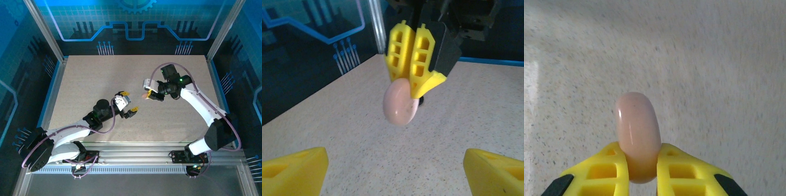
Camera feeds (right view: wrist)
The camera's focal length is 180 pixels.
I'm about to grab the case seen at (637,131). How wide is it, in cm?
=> 2.0 centimeters
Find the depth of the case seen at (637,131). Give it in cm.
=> 8.0 centimeters
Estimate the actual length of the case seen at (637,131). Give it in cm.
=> 4.3 centimeters
